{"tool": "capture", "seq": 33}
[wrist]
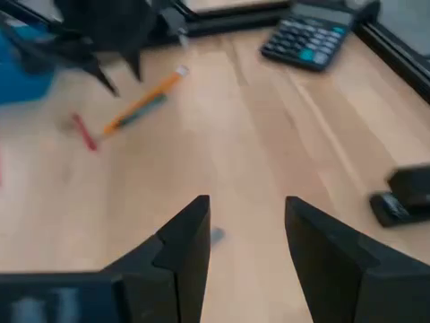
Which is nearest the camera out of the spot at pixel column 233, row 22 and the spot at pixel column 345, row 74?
spot at pixel column 345, row 74

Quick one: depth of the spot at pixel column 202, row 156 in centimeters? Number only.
35.3

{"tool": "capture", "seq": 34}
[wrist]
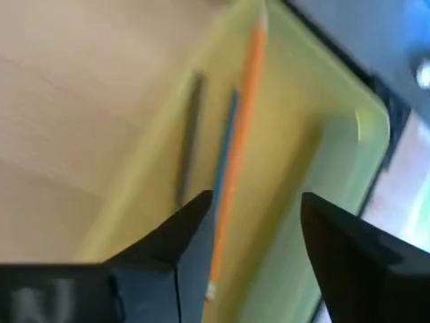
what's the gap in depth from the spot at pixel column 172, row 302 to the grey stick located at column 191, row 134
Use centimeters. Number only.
12.2

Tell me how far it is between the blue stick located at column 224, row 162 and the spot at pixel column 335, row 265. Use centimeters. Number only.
13.3

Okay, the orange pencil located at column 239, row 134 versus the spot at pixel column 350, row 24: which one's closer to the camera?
orange pencil located at column 239, row 134

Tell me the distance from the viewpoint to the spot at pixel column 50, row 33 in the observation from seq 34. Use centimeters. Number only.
15.2

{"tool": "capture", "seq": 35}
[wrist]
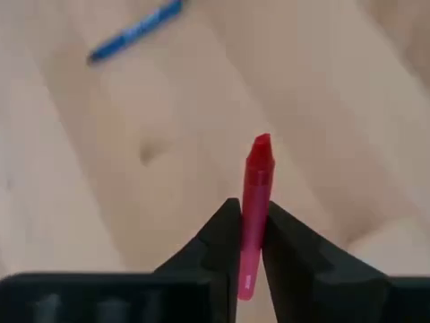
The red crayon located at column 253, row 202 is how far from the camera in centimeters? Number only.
8.3

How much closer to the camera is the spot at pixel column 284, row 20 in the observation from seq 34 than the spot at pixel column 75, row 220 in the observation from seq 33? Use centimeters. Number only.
17.6

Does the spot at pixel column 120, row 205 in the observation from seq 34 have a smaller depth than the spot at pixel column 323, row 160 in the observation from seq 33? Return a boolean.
True

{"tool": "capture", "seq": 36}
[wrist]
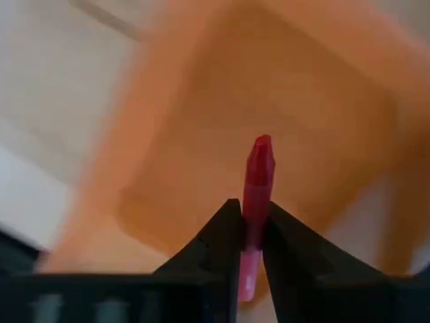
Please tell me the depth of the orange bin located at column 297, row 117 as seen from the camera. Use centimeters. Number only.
15.4

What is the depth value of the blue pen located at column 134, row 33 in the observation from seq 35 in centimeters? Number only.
22.8

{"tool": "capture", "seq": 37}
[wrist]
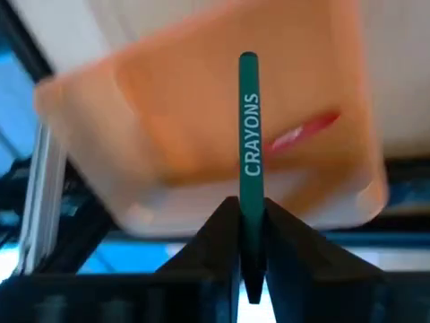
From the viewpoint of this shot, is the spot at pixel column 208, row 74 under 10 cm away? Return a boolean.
False

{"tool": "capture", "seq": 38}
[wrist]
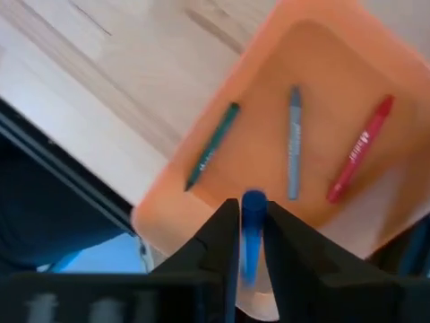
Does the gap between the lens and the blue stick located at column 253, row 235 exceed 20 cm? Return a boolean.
False

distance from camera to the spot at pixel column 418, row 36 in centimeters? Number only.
17.1

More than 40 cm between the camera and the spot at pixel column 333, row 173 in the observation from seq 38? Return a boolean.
False

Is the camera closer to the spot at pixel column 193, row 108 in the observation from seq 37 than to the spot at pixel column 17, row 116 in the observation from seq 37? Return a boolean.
True

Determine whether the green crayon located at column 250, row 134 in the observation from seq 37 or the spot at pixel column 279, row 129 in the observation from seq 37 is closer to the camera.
green crayon located at column 250, row 134 in the observation from seq 37

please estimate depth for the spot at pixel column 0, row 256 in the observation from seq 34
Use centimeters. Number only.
15.3

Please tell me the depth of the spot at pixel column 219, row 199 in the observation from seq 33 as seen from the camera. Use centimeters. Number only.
31.2

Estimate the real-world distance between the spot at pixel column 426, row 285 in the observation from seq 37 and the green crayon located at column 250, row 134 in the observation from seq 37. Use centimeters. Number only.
6.9

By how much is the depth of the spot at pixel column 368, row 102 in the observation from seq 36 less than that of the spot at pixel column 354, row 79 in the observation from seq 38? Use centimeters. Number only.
4.3

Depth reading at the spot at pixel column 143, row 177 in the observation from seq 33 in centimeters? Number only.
33.9

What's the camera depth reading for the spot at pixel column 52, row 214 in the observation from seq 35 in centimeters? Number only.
22.8

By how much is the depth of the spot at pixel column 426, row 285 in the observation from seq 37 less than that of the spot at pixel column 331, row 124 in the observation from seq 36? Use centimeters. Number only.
12.0

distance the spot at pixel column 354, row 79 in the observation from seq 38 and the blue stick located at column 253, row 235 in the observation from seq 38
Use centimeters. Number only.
14.3

